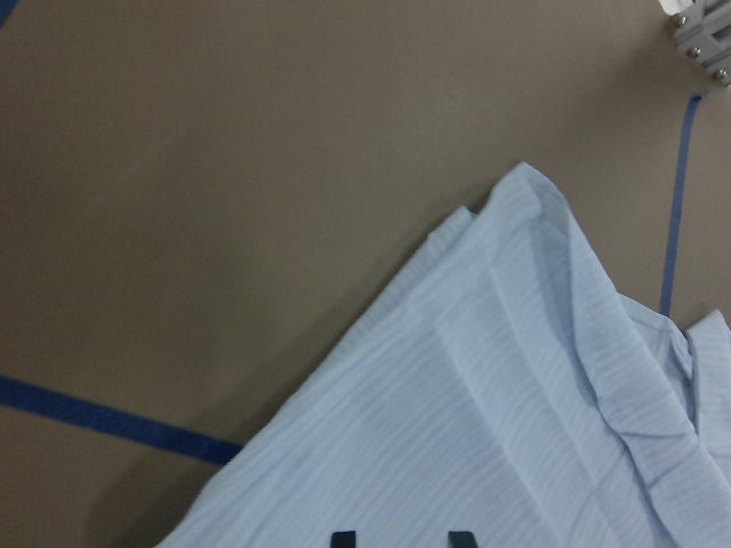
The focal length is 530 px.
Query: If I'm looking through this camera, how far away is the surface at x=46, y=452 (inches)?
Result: 7.6 inches
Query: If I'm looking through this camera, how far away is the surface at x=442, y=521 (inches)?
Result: 9.9 inches
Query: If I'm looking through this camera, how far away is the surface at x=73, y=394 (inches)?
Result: 7.9 inches
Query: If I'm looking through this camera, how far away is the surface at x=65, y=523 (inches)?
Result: 7.6 inches
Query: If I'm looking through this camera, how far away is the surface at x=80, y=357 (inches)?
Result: 8.0 inches
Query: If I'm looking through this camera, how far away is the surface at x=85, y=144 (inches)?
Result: 8.6 inches
